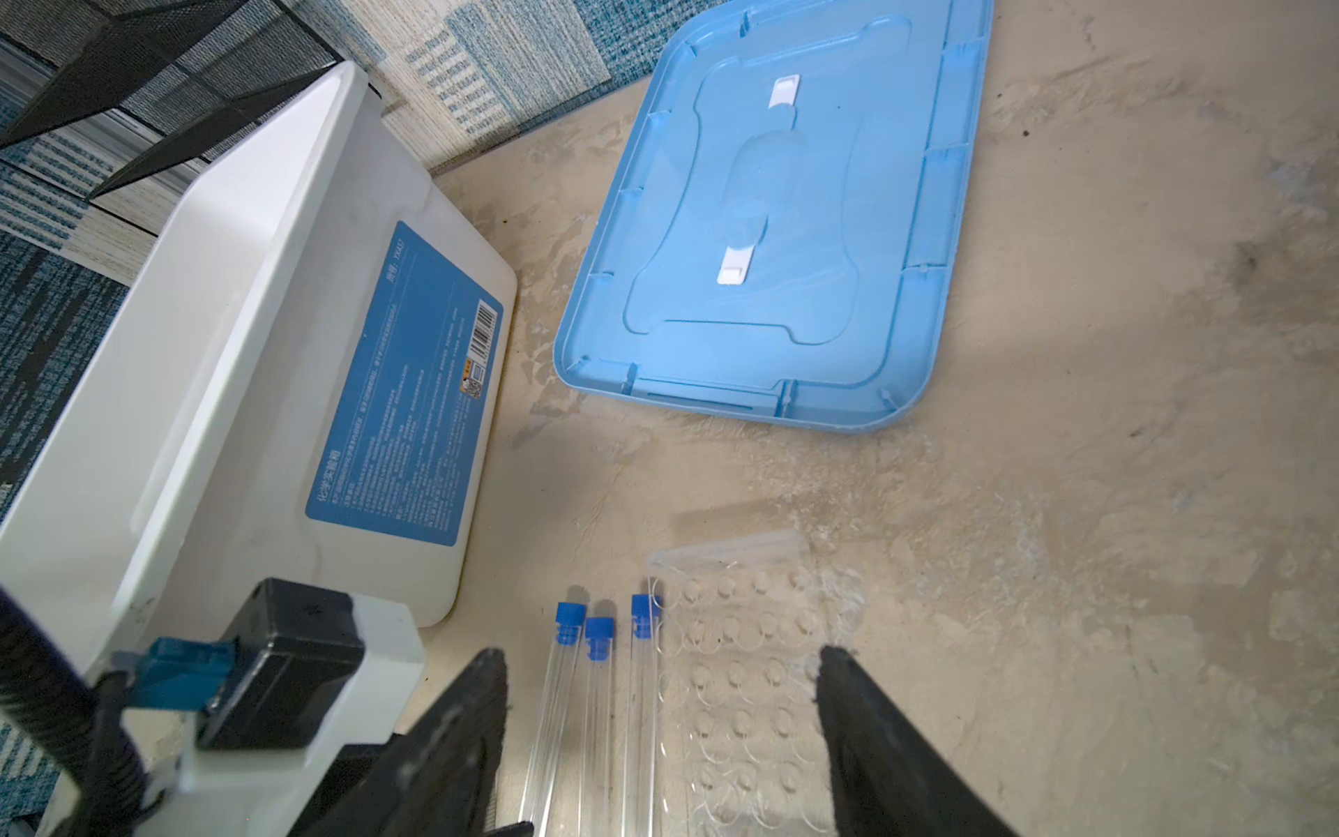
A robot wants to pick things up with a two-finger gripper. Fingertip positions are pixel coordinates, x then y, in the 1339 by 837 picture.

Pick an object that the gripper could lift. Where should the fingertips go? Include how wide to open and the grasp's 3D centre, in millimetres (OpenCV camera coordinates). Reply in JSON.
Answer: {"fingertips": [[589, 688], [618, 590]], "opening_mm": 50, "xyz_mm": [-33, 119, 266]}

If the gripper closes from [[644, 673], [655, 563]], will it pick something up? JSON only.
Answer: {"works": true}

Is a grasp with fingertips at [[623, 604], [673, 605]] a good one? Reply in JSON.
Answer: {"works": true}

